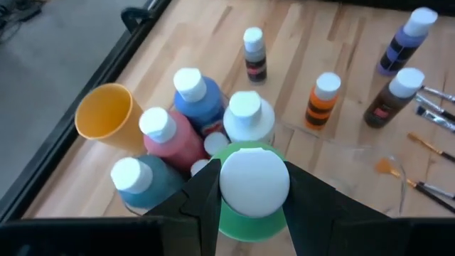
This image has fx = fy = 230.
1. width of the red bottle?
about 4.5 cm
2. Distance of the smooth white cap near (424, 16) from the lens?
about 28.0 cm
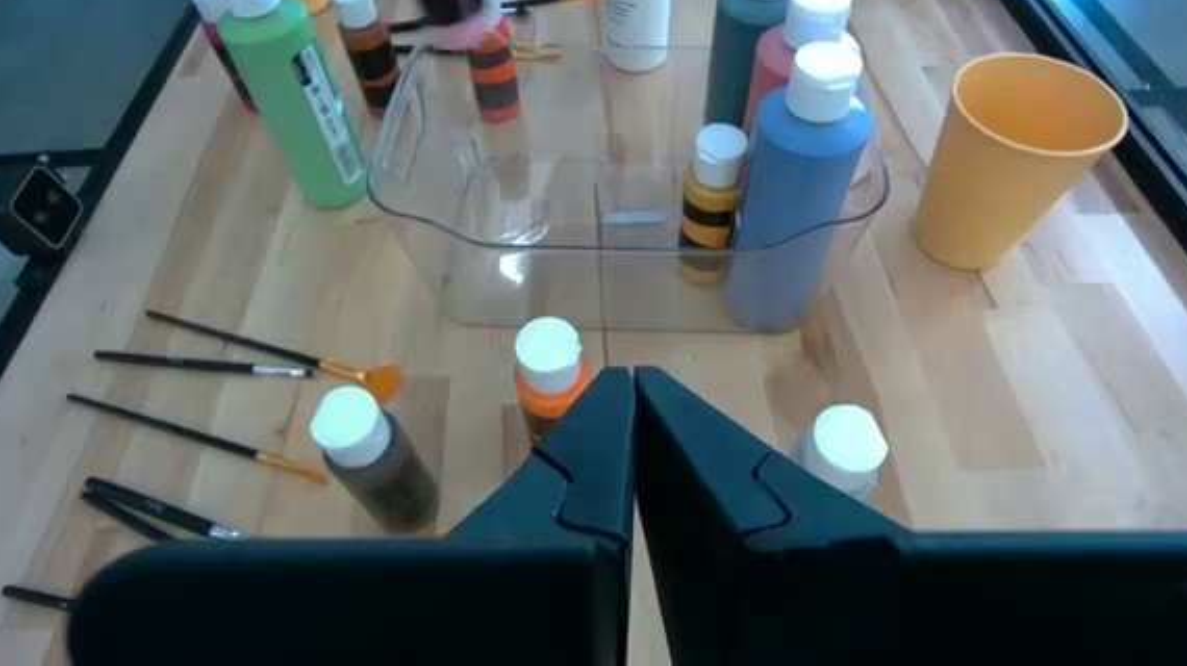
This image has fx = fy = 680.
3. width of the smooth white cap near (348, 425)?
about 3.1 cm
4. Distance of the smooth white cap near (348, 425) from the lens?
about 26.2 cm
